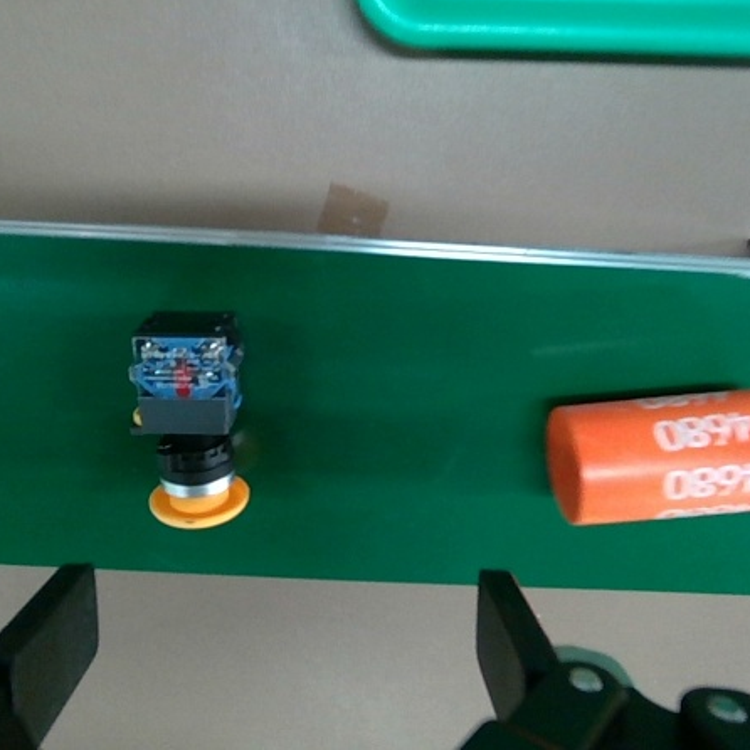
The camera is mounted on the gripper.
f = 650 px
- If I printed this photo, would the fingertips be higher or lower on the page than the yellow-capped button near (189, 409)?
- Lower.
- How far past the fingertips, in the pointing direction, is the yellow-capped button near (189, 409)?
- About 6.5 cm.
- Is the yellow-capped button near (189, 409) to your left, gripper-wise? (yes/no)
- Yes.
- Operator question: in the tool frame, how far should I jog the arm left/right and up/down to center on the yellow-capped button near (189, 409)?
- Left 3.9 cm, up 3.2 cm.
